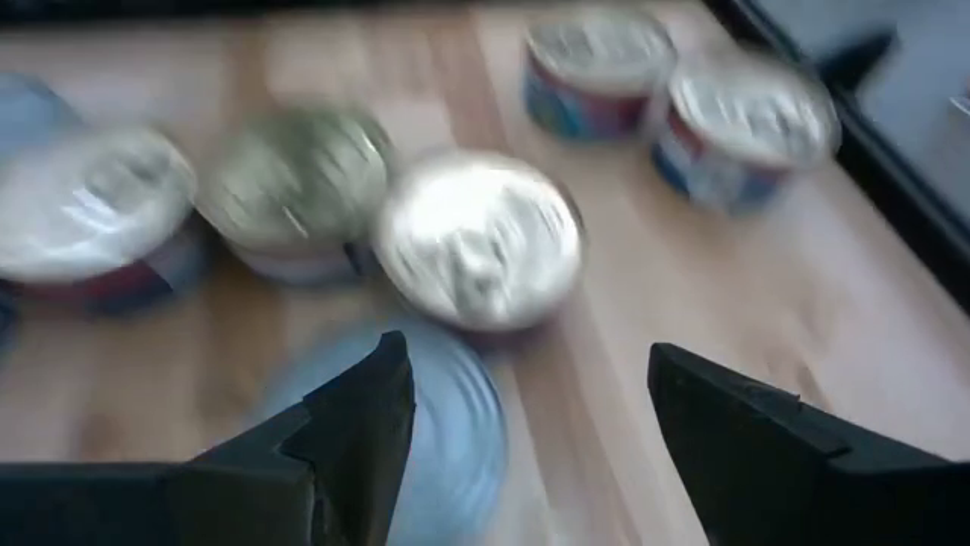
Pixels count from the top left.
What's the distance from my viewpoint to the tin near (x=476, y=232)? Roughly is fine.
Answer: Roughly 20 centimeters from the viewpoint.
How far apart sideways are the gripper tips and the silvery lid near (x=99, y=188), and in what direction? Roughly is fine.
Answer: Estimate: 17 centimeters to the left.
Gripper needs to go left or right to reach the round can near (x=600, y=58)?
Answer: For the round can near (x=600, y=58), it's right.
Should the gripper go up or down in the onboard camera view so it's aimed squarely at the round can near (x=600, y=58)?
Answer: Direction: up.
Tell me whether the tin near (x=476, y=232) sits left of the fingers. Reply YES or NO.
Answer: YES
Going by the picture from the wrist, should the gripper shift up or shift down to point at the silvery lid near (x=99, y=188)?
Answer: In the picture, up.
